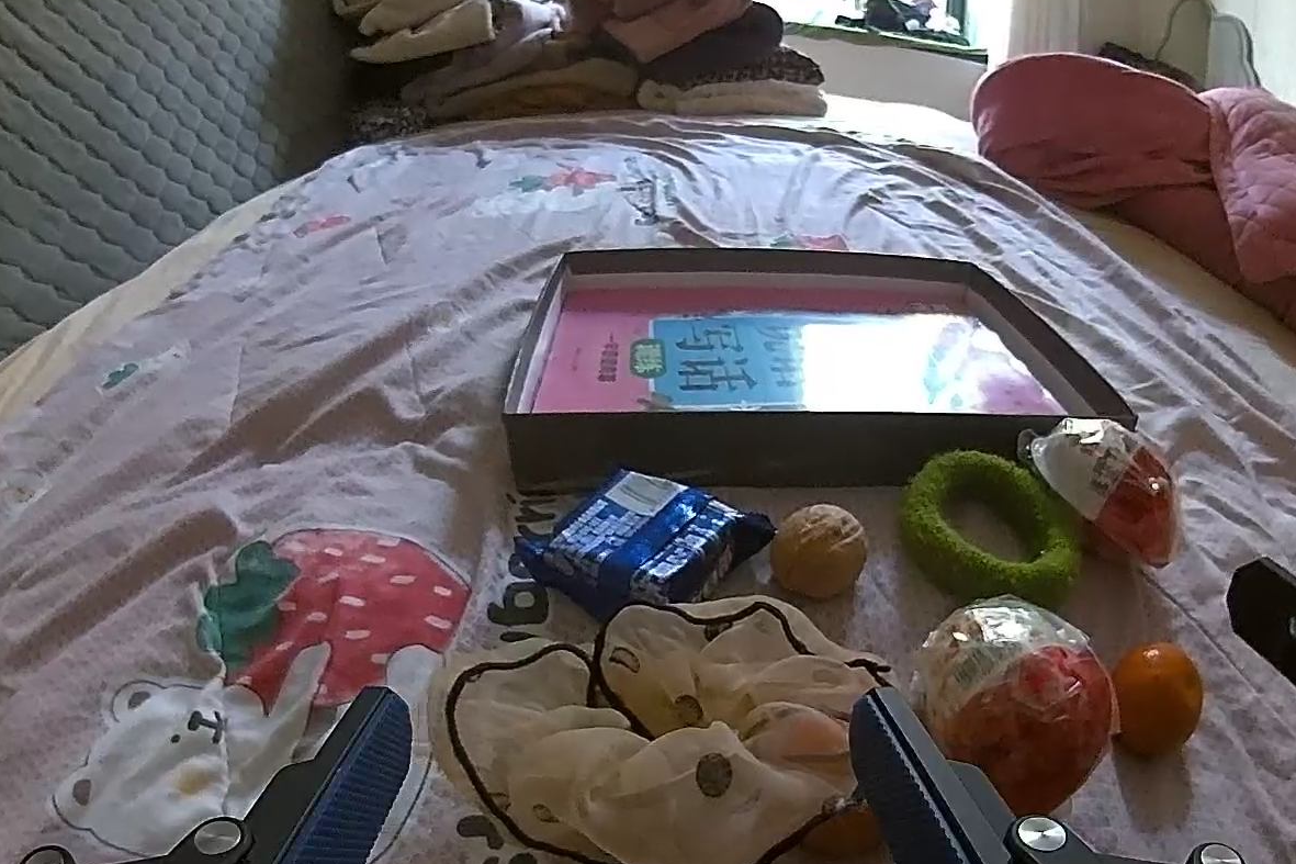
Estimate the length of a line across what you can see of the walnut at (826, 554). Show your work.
Real size ≈ 3.2 cm
Endpoints: (778, 530), (861, 572)
Size in the image = sqrt((861 - 778)^2 + (572 - 530)^2) = 93 px
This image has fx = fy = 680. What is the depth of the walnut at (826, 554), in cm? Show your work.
Distance = focal length * real size / size in the image = 680 * 3.2 / 93 = 23.4 cm
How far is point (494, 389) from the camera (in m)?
0.35
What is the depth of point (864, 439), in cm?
26.9
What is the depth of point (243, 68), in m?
0.80
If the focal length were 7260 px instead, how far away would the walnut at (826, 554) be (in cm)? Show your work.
Distance = focal length * real size / size in the image = 7260 * 3.2 / 93 = 249.8 cm
